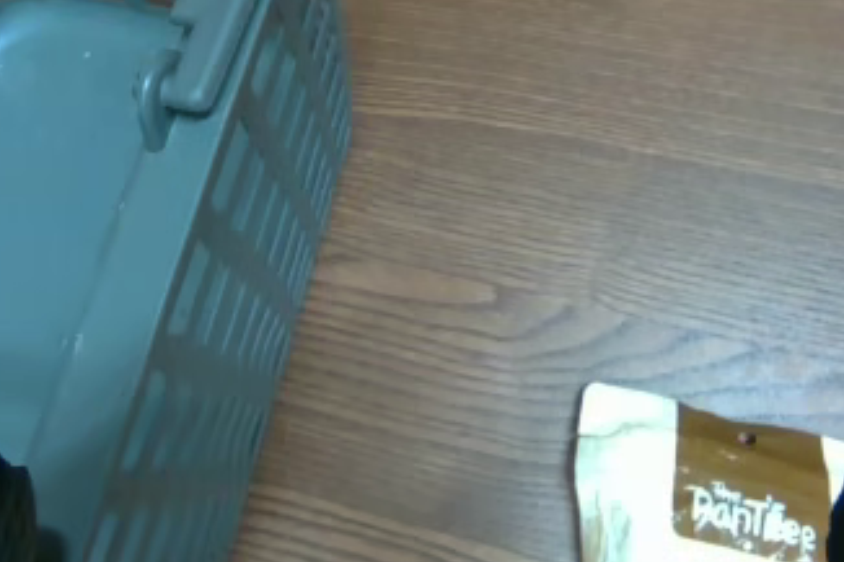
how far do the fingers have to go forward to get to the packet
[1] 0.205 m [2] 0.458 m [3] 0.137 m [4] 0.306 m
1
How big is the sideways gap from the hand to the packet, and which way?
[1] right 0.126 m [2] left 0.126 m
1
